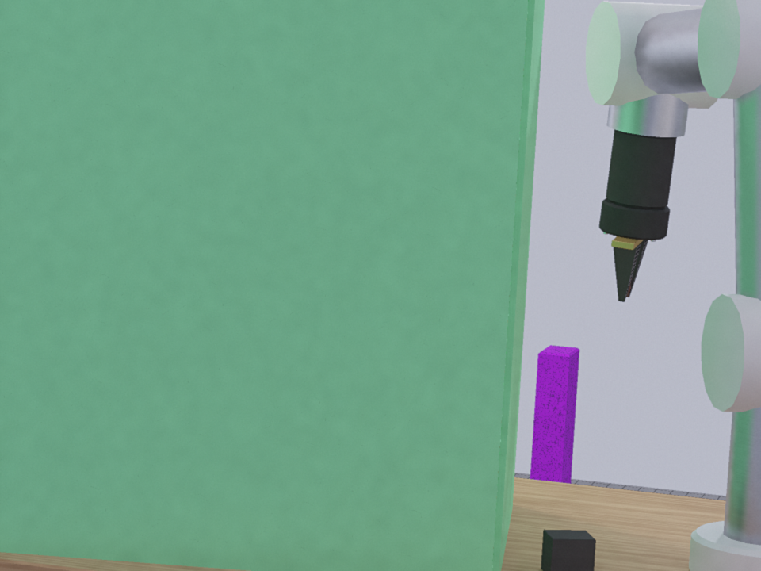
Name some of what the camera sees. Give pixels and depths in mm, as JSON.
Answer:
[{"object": "block", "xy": [567, 550], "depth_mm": 2490}]

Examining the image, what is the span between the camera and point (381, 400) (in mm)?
2433

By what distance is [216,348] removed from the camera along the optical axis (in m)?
2.438

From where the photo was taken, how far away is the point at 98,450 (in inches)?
96.75

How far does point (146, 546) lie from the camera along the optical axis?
2465mm

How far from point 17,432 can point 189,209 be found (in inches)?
9.06

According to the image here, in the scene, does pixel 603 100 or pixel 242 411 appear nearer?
pixel 242 411

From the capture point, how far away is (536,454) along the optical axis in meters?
6.018

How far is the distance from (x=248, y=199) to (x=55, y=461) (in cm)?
26.5

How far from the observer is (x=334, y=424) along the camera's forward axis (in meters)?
2.439

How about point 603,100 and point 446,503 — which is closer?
point 446,503

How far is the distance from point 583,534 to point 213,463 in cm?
31.2

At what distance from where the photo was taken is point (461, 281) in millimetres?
2415

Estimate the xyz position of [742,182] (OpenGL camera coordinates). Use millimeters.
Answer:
(296, 84, -2505)

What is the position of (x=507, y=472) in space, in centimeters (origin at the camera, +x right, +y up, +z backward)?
(10.4, -15.3, -251.1)

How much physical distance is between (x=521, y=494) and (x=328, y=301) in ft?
1.502

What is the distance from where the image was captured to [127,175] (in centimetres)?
242.5
